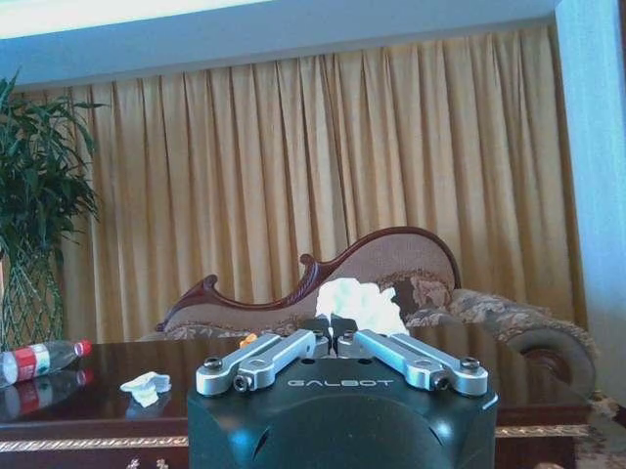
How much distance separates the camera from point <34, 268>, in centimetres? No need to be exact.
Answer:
216 cm from the camera.
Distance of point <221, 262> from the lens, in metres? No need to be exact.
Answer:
I'd say 2.74 m.
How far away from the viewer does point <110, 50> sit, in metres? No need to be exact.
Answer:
Estimated at 2.30 m.
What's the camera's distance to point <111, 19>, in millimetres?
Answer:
Maybe 1984 mm.
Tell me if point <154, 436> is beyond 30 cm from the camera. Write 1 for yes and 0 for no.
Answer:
1
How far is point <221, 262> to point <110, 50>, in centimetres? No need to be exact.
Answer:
It's about 150 cm.
